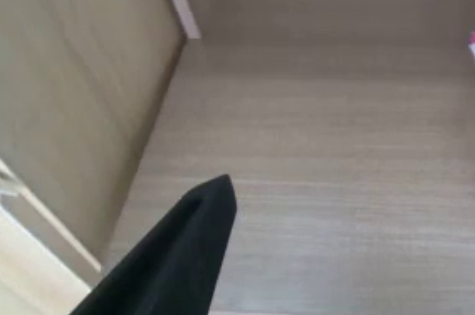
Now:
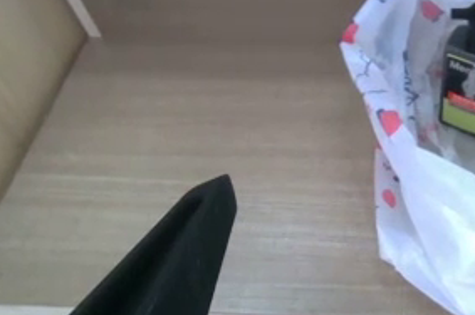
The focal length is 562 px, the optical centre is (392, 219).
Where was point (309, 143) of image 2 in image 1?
[428, 144]
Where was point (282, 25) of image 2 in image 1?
[381, 27]
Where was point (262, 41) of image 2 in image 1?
[363, 42]
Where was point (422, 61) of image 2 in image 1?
out of view
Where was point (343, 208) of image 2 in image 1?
[472, 210]
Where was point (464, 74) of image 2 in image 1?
out of view
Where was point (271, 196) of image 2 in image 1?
[398, 198]
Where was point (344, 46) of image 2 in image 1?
out of view
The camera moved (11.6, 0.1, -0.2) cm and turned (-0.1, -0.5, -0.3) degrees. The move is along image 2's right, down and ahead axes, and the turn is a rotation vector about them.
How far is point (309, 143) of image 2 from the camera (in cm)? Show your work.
Same point in image 1: (428, 144)
Lens distortion: small
With the camera's turn undone = (428, 144) rotated by (0.1, 0.5, 0.3) degrees = (433, 143)
Disparity in x = 433 - 309 = 124 px
Pixels from centre = 433 - 392 = 41 px
Depth = (focal length × move right - pixels from centre × move ahead) / disparity = (562 × 11.6 - 41 × (-0.2)) / 124 = (6519.2 - (-8.2)) / 124 = 6527.4 / 124 = 52.6 cm
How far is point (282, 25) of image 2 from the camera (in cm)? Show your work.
Same point in image 1: (381, 27)
Lens distortion: small
With the camera's turn undone = (381, 27) rotated by (0.1, 0.5, 0.3) degrees = (387, 26)
Disparity in x = 387 - 282 = 105 px
Pixels from centre = 387 - 392 = -5 px
Depth = (focal length × move right - pixels from centre × move ahead) / disparity = (562 × 11.6 - (-5) × (-0.2)) / 105 = (6519.2 - 1) / 105 = 6518.2 / 105 = 62.1 cm
